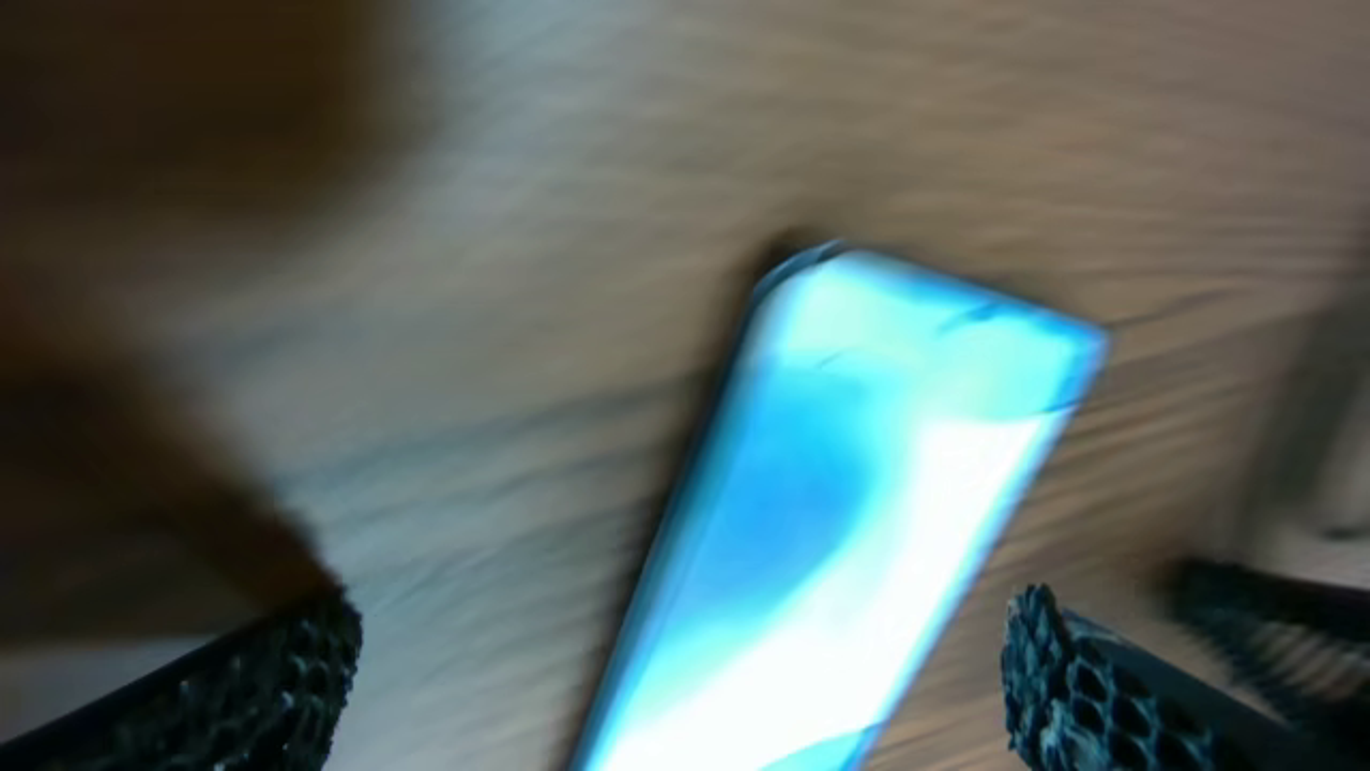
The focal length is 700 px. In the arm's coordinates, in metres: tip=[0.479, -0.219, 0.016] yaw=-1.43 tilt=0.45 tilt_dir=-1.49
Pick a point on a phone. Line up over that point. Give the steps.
Phone: pixel (906, 384)
Spot straight below the gripper: (619, 530)
Error right in the image ≈ 0.047 m
Error up in the image ≈ 0.022 m
Image right, in the arm's axes = (cos(yaw), sin(yaw)) = (cos(-1.43), sin(-1.43)) = (0.140, -0.990)
Image up, in the arm's axes = (-sin(yaw), cos(yaw)) = (0.990, 0.140)
Move = error right × image right + error up × image up = 0.047 × (0.140, -0.990) + 0.022 × (0.990, 0.140) = (0.028, -0.043) m
New position = tip + move = (0.479, -0.219) + (0.028, -0.043) = (0.507, -0.262) m
Length of the move = √(0.028² + (-0.043)²) = 0.051 m
Lined up before the move (within 0.02 m)? 0.051 ≥ 0.02, so no
